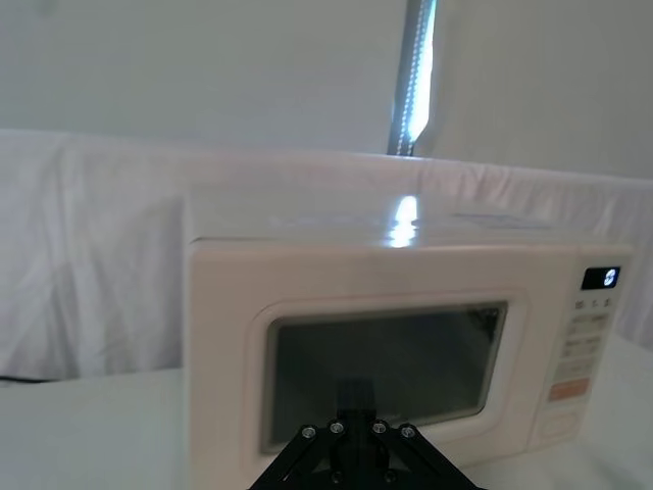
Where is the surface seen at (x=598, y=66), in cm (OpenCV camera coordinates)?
(69.2, -46.0, 103.4)

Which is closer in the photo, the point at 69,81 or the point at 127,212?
the point at 127,212

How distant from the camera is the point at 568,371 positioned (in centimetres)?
43.0

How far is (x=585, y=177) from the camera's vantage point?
84.7cm

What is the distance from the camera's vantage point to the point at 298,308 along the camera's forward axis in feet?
0.953

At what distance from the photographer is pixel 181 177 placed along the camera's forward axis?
55.7 centimetres

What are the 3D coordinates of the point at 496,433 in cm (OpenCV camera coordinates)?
(17.5, 19.8, 42.2)

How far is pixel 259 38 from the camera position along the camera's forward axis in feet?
2.501

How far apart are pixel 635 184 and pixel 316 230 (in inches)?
36.00

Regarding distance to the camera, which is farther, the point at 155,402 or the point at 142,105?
the point at 142,105

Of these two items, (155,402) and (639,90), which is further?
(639,90)

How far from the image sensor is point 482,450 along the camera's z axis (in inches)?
16.67

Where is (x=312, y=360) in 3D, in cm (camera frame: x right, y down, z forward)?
(-1.4, 9.1, 31.9)

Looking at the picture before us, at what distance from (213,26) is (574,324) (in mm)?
736

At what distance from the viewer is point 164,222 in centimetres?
56.4

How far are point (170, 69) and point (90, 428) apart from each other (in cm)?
58.9

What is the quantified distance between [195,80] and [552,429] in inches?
30.41

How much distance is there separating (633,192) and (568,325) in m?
0.695

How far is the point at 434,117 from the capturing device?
3.075 feet

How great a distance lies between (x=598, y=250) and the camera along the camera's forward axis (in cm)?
39.1

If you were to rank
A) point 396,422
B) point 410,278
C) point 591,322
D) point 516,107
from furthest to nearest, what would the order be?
point 516,107
point 591,322
point 396,422
point 410,278

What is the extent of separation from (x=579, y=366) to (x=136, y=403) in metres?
0.507

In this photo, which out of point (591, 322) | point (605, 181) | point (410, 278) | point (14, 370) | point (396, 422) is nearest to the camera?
point (410, 278)
